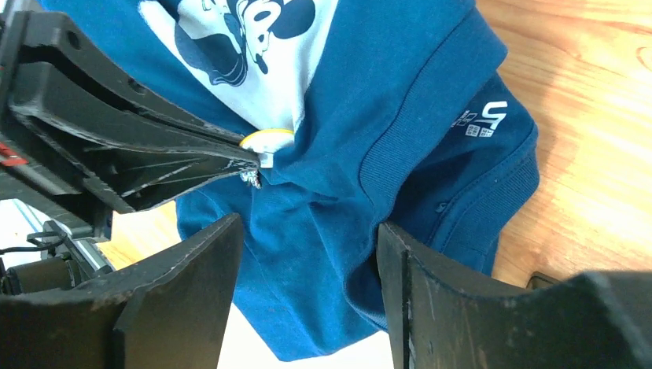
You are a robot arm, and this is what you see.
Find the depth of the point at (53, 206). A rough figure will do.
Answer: about 0.15 m
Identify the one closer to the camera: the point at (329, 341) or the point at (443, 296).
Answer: the point at (443, 296)
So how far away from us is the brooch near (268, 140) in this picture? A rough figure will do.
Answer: about 0.20 m
